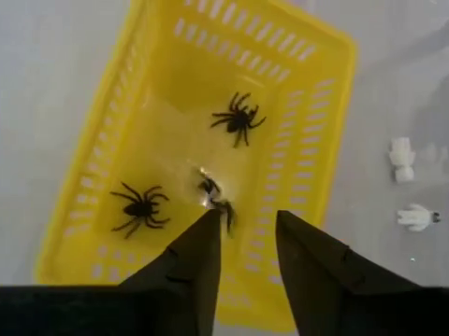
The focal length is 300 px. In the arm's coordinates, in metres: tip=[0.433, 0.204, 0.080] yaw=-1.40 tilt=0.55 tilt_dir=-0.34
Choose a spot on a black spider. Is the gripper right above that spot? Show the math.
Black spider: at (139, 209)
Going straight down, the gripper lands at: (202, 218)
Error right in the picture ≈ -0.038 m
Error up in the picture ≈ 0.005 m
Picture right, in the arm's axes = (cos(yaw), sin(yaw)) = (cos(-1.40), sin(-1.40)) = (0.170, -0.985)
Picture up, in the arm's axes = (-sin(yaw), cos(yaw)) = (0.985, 0.170)
Move = error right · picture right + error up · picture up = -0.038 · (0.170, -0.985) + 0.005 · (0.985, 0.170) = (-0.002, 0.038) m
New position = tip + move = (0.433, 0.204) + (-0.002, 0.038) = (0.431, 0.242) m
Length of the move = √((-0.002)² + 0.038²) = 0.038 m
Lined up (within 0.02 m)? 0.038 ≥ 0.02, so no
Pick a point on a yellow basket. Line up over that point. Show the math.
Yellow basket: at (206, 49)
Going straight down, the gripper lands at: (202, 218)
Error right in the picture ≈ -0.002 m
Error up in the picture ≈ 0.102 m
Picture right, in the arm's axes = (cos(yaw), sin(yaw)) = (cos(-1.40), sin(-1.40)) = (0.170, -0.985)
Picture up, in the arm's axes = (-sin(yaw), cos(yaw)) = (0.985, 0.170)
Move = error right · picture right + error up · picture up = -0.002 · (0.170, -0.985) + 0.102 · (0.985, 0.170) = (0.100, 0.019) m
New position = tip + move = (0.433, 0.204) + (0.100, 0.019) = (0.533, 0.223) m
Length of the move = √(0.100² + 0.019²) = 0.102 m
Lined up to begin with (within 0.02 m)? 0.102 ≥ 0.02, so no
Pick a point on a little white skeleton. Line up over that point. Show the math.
Little white skeleton: at (416, 217)
Going straight down, the gripper lands at: (202, 218)
Error right in the picture ≈ 0.167 m
Error up in the picture ≈ -0.002 m
Picture right, in the arm's axes = (cos(yaw), sin(yaw)) = (cos(-1.40), sin(-1.40)) = (0.170, -0.985)
Picture up, in the arm's axes = (-sin(yaw), cos(yaw)) = (0.985, 0.170)
Move = error right · picture right + error up · picture up = 0.167 · (0.170, -0.985) + (-0.002) · (0.985, 0.170) = (0.026, -0.165) m
New position = tip + move = (0.433, 0.204) + (0.026, -0.165) = (0.459, 0.039) m
Length of the move = √(0.026² + (-0.165)²) = 0.167 m
Lined up to begin with (within 0.02 m)? 0.167 ≥ 0.02, so no
